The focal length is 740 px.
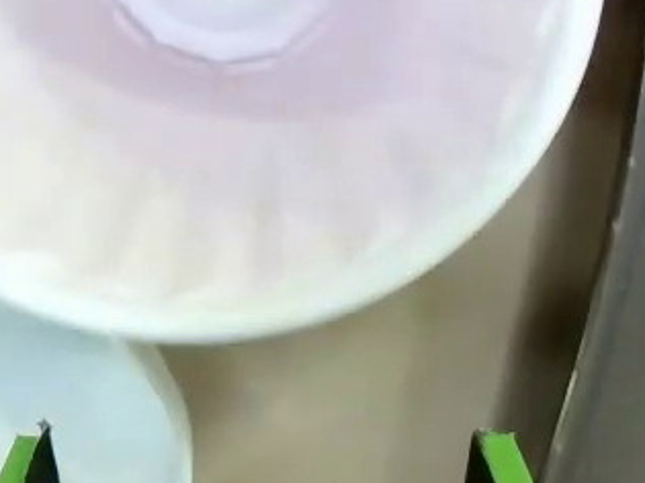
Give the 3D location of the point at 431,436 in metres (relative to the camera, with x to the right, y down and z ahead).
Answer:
(0.035, 0.062, 0.230)

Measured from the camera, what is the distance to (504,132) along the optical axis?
8.7 cm

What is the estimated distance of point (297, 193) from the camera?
0.109 meters

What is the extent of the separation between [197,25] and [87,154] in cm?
7.8

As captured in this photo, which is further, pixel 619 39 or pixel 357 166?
pixel 619 39

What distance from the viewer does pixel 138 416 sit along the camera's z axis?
21.6 cm

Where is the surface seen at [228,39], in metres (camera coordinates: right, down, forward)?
(-0.023, -0.051, 0.180)

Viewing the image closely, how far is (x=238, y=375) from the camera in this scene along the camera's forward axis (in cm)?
21.7

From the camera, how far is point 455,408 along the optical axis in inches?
8.91

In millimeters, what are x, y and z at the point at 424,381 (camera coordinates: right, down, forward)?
(32, 43, 222)

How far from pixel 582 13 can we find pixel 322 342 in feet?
0.486

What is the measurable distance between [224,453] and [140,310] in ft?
0.492

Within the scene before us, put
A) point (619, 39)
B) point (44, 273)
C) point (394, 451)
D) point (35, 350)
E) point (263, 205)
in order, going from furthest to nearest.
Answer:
point (394, 451) > point (35, 350) > point (619, 39) > point (263, 205) > point (44, 273)

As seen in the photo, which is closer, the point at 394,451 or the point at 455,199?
the point at 455,199

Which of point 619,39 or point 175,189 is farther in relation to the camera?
point 619,39

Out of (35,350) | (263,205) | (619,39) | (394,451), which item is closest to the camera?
(263,205)

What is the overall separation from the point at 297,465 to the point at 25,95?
15.8 cm

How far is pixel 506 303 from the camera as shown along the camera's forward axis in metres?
0.214

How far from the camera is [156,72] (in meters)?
0.172

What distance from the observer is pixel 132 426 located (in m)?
0.218

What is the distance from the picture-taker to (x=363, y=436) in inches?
8.99

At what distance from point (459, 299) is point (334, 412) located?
0.170 feet
